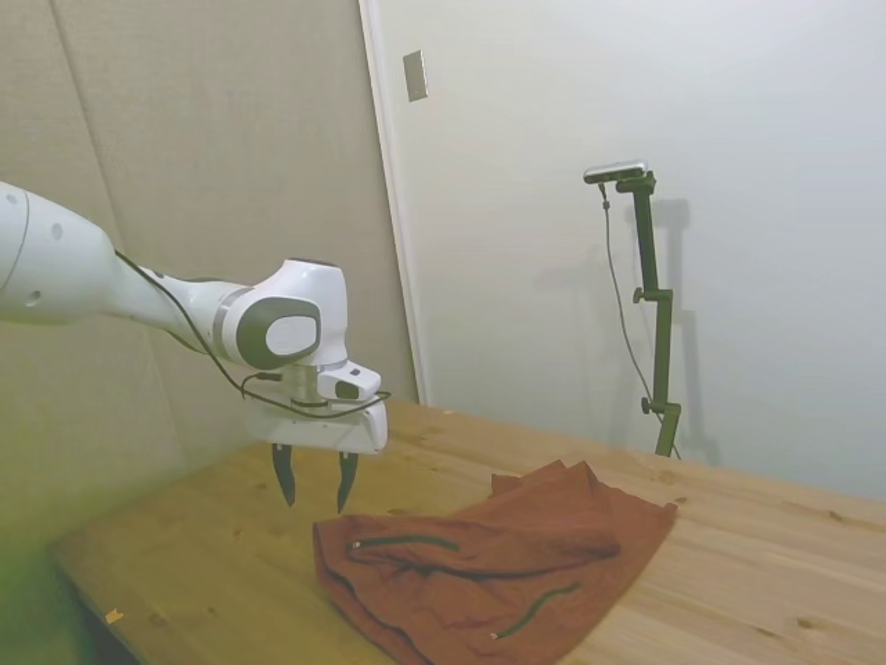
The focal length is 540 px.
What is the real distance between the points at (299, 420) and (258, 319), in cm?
19.3
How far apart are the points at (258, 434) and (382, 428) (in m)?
0.179
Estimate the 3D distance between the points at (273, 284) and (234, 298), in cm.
4.6
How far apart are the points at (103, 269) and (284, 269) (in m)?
0.226
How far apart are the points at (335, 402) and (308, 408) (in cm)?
3.9
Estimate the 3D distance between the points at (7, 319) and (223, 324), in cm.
20.4
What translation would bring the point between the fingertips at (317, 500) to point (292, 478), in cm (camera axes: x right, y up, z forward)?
-3.4, 3.4, -0.8
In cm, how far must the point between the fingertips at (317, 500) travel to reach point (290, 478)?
5.2
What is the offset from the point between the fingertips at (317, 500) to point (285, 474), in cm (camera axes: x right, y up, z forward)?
-4.2, 4.1, -1.3
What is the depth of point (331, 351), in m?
0.705
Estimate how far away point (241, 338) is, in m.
0.601
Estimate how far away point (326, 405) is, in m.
0.726
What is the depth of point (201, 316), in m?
0.644
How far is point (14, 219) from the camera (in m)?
0.412
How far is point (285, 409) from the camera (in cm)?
74.4
